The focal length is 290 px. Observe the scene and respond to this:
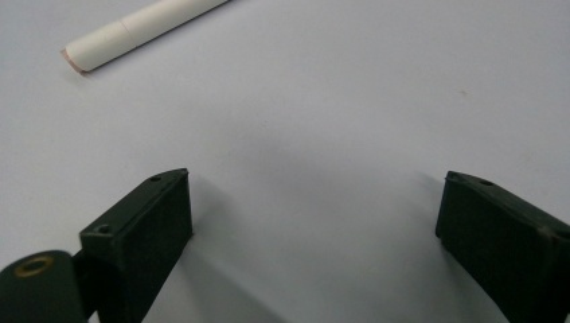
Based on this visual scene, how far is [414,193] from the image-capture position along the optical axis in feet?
0.348

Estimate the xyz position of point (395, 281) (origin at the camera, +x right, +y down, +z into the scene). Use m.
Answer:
(0.036, 0.038, 0.093)

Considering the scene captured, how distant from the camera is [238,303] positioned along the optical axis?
0.295ft

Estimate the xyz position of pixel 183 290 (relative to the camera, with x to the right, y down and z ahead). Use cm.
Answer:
(-3.2, 4.0, 9.2)

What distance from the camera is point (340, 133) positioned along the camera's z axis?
11.7cm

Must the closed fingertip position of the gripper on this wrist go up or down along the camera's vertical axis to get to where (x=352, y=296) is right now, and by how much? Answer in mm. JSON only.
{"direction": "down", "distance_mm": 34}

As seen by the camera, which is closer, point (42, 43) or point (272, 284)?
point (272, 284)

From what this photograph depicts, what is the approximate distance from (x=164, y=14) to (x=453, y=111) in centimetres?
13.7

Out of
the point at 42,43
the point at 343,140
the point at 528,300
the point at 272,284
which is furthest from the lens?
the point at 42,43

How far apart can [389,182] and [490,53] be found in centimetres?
8.9

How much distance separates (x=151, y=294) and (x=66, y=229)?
56 mm

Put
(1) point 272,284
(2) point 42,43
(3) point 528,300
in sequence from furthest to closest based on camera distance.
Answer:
1. (2) point 42,43
2. (1) point 272,284
3. (3) point 528,300

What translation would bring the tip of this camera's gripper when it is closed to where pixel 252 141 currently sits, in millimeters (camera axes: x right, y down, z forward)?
(-22, -16, 3)

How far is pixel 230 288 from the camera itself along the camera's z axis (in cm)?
9.2

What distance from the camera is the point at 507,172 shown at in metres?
0.110

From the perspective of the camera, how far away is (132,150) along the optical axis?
11.4cm

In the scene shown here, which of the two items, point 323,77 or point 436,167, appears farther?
point 323,77

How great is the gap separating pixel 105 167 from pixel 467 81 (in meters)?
0.156

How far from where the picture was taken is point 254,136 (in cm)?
11.7

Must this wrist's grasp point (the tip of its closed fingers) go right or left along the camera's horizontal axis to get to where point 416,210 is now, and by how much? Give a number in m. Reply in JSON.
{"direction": "right", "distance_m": 0.038}

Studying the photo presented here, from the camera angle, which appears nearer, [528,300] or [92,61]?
[528,300]

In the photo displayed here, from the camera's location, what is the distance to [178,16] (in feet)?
0.457

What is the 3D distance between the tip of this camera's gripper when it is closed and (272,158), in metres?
0.017

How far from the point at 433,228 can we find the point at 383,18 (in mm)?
108

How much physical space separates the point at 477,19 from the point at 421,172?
0.323 ft

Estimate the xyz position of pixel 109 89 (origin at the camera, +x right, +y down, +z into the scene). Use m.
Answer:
(-0.077, -0.032, 0.128)

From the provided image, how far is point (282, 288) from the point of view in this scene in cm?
9.2
